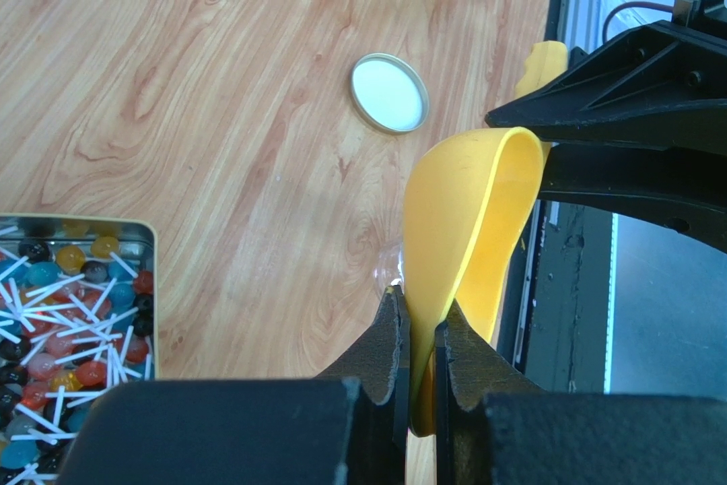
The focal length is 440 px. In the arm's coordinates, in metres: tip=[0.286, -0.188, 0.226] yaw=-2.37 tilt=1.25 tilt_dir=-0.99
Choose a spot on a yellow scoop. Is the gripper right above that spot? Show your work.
Yellow scoop: at (466, 221)
Spot straight below the gripper: (284, 351)
Error right in the image ≈ -0.007 m (as if seen from straight overhead; perspective puts the point's pixel right of the landing spot)
Error up in the image ≈ 0.016 m
Image right, in the arm's axes = (cos(yaw), sin(yaw)) = (cos(-2.37), sin(-2.37)) = (-0.717, -0.697)
Image up, in the arm's axes = (-sin(yaw), cos(yaw)) = (0.697, -0.717)
Move = error right × image right + error up × image up = -0.007 × (-0.717, -0.697) + 0.016 × (0.697, -0.717) = (0.016, -0.007) m
Target = tip + move = (0.286, -0.188) + (0.016, -0.007) = (0.302, -0.195) m
Length of the move = √(0.016² + (-0.007)²) = 0.017 m
Lined up (within 0.02 m)? 0.017 < 0.02, so yes
